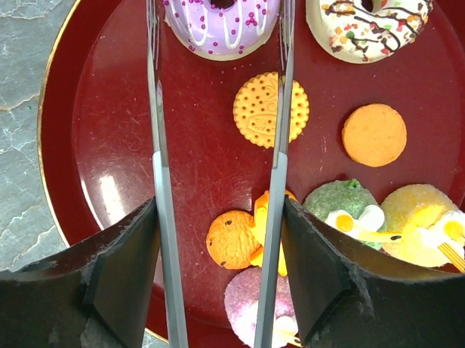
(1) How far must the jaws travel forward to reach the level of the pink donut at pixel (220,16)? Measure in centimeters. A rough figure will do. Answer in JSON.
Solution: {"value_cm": 9}
